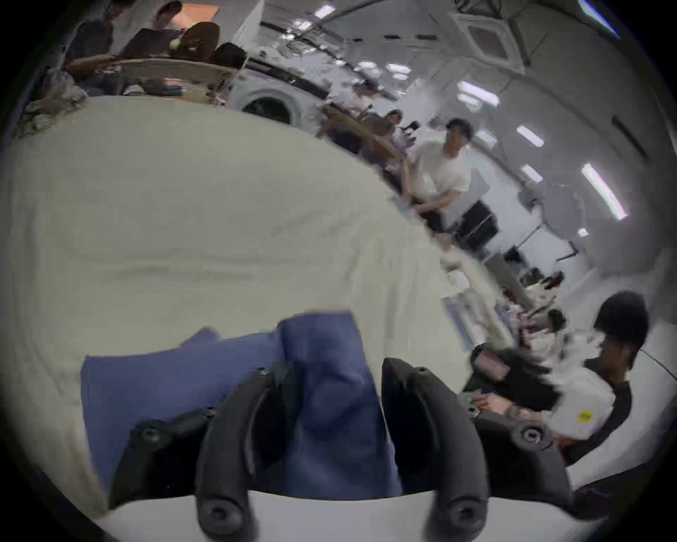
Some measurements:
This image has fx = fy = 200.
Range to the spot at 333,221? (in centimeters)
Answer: Approx. 37.1 centimeters.
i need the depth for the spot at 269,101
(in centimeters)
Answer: Approx. 88.5 centimeters.
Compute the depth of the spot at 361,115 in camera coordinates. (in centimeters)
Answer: Approx. 148.1 centimeters.
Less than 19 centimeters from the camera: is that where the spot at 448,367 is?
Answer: No.
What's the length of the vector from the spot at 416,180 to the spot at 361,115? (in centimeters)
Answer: Approx. 85.7 centimeters.
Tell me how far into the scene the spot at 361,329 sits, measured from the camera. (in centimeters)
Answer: Approx. 24.6 centimeters.
